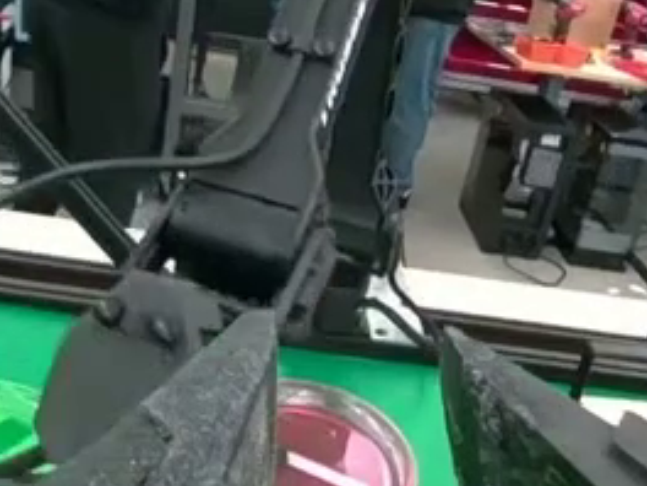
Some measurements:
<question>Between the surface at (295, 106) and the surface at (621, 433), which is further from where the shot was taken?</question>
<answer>The surface at (295, 106)</answer>
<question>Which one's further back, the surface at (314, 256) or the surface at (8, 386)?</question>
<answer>The surface at (8, 386)</answer>
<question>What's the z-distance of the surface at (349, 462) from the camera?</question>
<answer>55.4 cm</answer>
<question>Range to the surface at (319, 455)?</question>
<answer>55.3 cm</answer>
